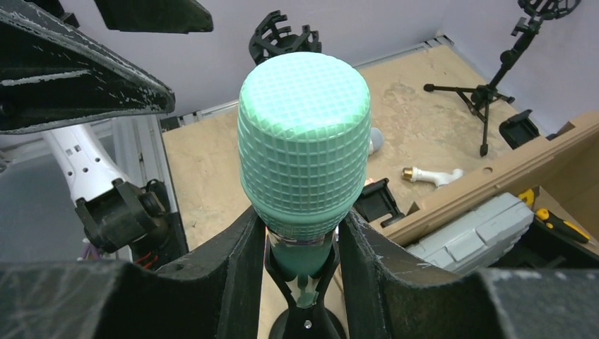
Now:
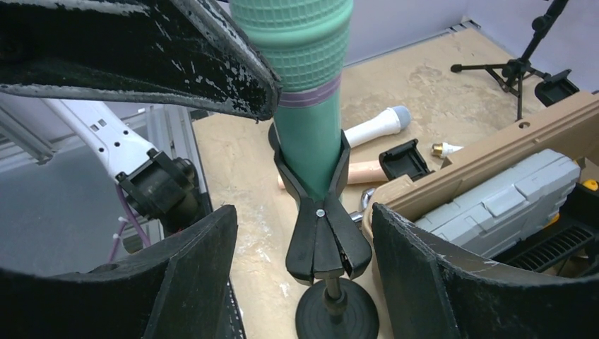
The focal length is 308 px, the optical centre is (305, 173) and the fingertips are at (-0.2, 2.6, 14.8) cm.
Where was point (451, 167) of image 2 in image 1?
[419, 213]
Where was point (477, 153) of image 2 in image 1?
[443, 200]
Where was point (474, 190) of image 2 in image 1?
[439, 232]
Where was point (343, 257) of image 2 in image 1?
out of view
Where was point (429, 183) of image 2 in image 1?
[398, 230]
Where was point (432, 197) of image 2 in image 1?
[400, 241]
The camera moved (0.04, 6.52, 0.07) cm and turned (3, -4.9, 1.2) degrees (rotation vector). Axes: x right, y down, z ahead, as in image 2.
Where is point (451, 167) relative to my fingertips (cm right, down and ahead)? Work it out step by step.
In image 1: (419, 213)
Lens distortion: small
Corrected for the turn = (419, 213) rotated by (-3, 4.9, -1.2) degrees = (452, 229)
Disparity in y = 229 − 167 = 62 px
Pixels from centre = 229 − 173 = 56 px
Depth = (focal length × move down − pixels from centre × move ahead) ÷ disparity = (308 × 6.52 − 56 × 0.07) ÷ 62 = (2008.16 − 3.92) ÷ 62 = 2004.24 ÷ 62 = 32.3 cm
Right of the camera ≈ 15.5 cm
Down from the camera ≈ -0.7 cm
Offset = (right, down, depth) − fingertips = (15.5, -0.7, 32.3) − (-0.2, 2.6, 14.8) = (15.7, -3.3, 17.5) cm
Between the fingers? no
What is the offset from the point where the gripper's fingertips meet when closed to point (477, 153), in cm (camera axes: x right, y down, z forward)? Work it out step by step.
In image 1: (443, 200)
Lens distortion: small
Corrected for the turn = (443, 200) rotated by (-3, 4.9, -1.2) degrees = (478, 215)
Disparity in y = 215 − 153 = 62 px
Pixels from centre = 215 − 173 = 42 px
Depth = (focal length × move down − pixels from centre × move ahead) ÷ disparity = (308 × 6.52 − 42 × 0.07) ÷ 62 = (2008.16 − 2.94) ÷ 62 = 2005.22 ÷ 62 = 32.3 cm
Right of the camera ≈ 18.2 cm
Down from the camera ≈ -2.1 cm
Offset = (right, down, depth) − fingertips = (18.2, -2.1, 32.3) − (-0.2, 2.6, 14.8) = (18.4, -4.7, 17.5) cm
Between the fingers? no
